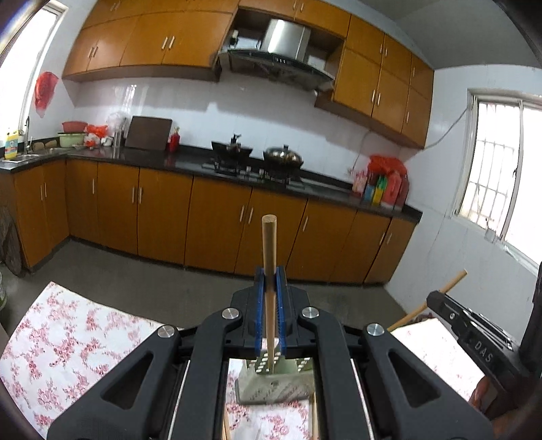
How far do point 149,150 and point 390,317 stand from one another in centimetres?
253.9

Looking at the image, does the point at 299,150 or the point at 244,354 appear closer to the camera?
the point at 244,354

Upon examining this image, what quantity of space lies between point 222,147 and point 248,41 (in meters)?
1.120

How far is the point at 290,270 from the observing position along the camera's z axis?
1.596 m

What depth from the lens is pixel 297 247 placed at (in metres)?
1.524

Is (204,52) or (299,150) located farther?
(299,150)

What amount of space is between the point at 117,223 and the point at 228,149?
3.215 feet

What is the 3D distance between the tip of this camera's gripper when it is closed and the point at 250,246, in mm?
1348

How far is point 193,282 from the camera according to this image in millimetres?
1382

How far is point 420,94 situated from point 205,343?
2.394m

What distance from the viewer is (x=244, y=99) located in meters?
1.587

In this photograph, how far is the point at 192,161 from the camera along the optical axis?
1.430m

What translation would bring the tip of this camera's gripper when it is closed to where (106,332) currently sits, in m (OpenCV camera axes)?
(-0.313, 0.181, 0.133)

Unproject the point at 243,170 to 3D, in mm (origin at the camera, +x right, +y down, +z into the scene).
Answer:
(-187, -346, 1431)

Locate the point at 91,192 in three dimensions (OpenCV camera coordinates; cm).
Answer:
(-130.6, -20.3, 110.5)

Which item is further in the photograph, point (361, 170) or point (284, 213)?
point (361, 170)

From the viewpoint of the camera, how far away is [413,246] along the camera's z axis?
1649mm

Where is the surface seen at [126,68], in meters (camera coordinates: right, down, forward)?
(-1.160, -1.223, 1.041)

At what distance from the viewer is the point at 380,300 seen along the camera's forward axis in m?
1.677

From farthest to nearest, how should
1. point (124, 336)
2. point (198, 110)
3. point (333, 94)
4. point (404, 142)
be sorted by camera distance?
point (404, 142) → point (198, 110) → point (333, 94) → point (124, 336)

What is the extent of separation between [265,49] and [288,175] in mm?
1038

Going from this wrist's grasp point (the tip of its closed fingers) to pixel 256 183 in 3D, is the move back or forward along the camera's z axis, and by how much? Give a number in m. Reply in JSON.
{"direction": "forward", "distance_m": 1.175}

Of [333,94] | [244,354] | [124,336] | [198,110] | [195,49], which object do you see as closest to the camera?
[244,354]

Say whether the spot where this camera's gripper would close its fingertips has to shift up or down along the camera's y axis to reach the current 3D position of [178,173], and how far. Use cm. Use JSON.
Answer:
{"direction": "up", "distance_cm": 32.6}

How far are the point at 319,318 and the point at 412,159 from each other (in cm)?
235.1

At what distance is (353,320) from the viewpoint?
1362mm

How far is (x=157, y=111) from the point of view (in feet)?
4.882
